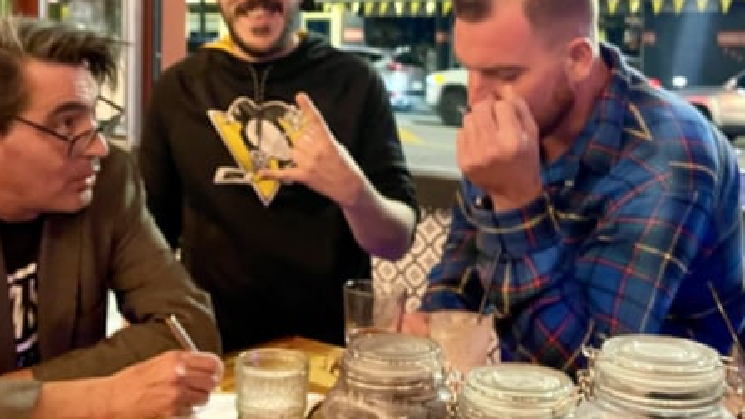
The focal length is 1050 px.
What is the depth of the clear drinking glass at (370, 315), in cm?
148.7
